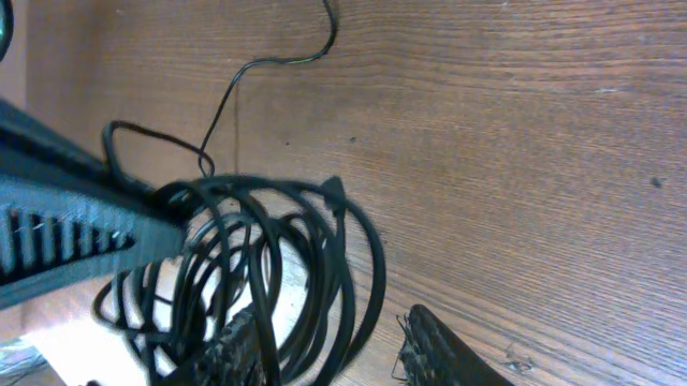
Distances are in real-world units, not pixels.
Distance (point column 361, row 50, point column 35, row 164):
0.224 m
point column 361, row 50 depth value:
0.270 m
viewer distance to point column 288, row 54:
0.312 m
nearer item, point column 122, row 201 vs point column 82, row 73:
point column 122, row 201
farther one between point column 382, row 57 and point column 35, row 164:
point column 382, row 57
distance camera to point column 190, row 63:
0.393 m
